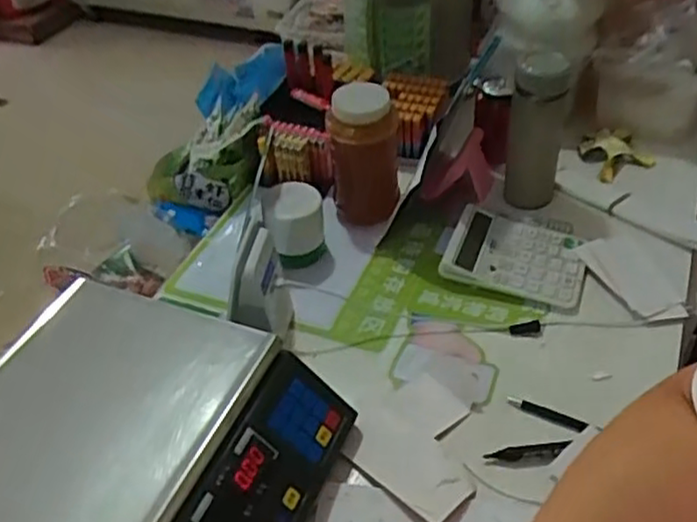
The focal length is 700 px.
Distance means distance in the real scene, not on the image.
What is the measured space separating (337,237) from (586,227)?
319 mm

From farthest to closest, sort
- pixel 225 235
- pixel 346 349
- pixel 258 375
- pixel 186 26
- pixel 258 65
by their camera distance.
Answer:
pixel 186 26 > pixel 258 65 > pixel 225 235 > pixel 346 349 > pixel 258 375

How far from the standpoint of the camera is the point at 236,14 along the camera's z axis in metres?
2.294

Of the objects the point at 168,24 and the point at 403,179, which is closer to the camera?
the point at 403,179

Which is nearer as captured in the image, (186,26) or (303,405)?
(303,405)

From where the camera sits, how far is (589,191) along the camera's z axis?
94.3 cm

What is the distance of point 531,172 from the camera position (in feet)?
4.009

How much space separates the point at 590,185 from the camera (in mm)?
959

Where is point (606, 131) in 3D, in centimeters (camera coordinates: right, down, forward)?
(38.9, -19.5, 104.2)

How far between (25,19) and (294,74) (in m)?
2.042

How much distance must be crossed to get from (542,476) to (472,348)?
0.534 feet

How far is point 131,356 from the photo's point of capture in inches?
25.23

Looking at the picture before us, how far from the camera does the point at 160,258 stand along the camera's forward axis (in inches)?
37.92

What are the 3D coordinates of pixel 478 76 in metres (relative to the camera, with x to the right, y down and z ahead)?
(0.168, -0.239, 0.898)

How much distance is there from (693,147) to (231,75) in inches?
29.71

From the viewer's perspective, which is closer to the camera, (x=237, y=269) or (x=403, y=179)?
(x=237, y=269)

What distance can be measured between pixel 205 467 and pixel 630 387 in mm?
440

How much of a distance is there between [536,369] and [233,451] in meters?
0.339

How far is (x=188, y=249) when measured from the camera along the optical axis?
3.061 ft

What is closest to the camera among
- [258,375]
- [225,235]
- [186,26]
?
[258,375]

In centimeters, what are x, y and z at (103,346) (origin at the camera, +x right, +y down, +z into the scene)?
(-22.2, 7.8, 63.8)

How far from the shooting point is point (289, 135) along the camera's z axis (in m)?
0.913

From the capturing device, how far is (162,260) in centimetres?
96.5
